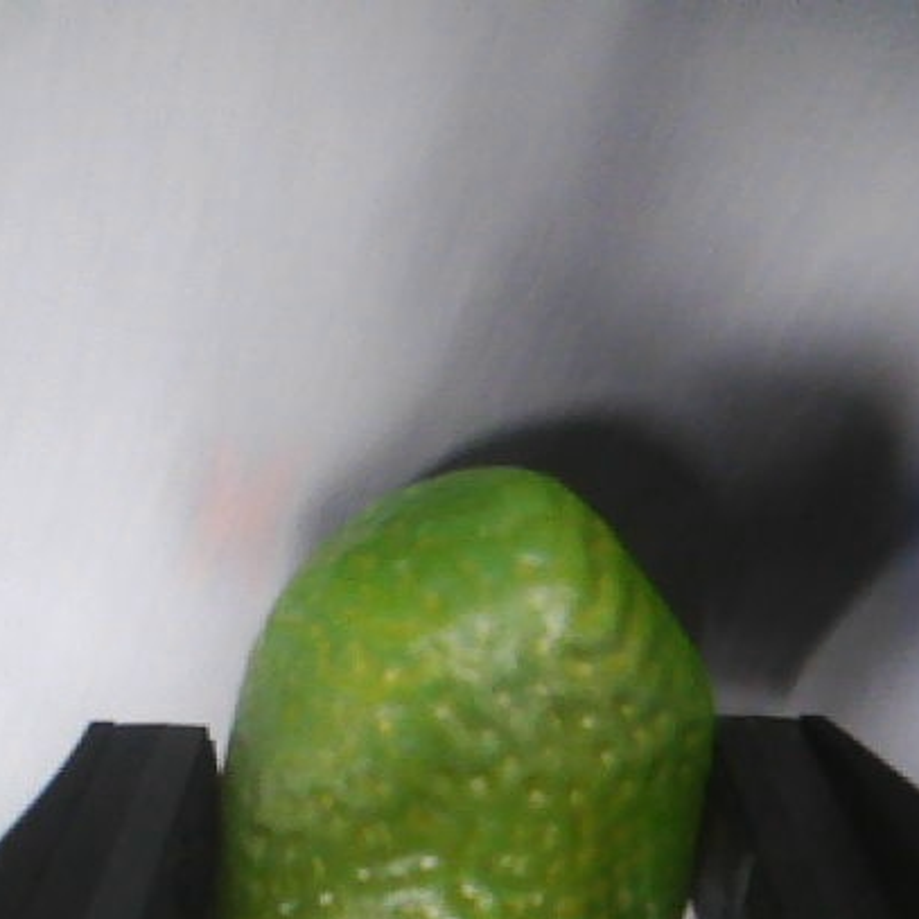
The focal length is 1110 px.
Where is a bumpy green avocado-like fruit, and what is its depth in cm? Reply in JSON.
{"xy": [468, 757], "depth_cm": 9.9}
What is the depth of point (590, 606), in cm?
10.3
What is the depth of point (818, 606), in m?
0.128
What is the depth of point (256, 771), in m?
0.108
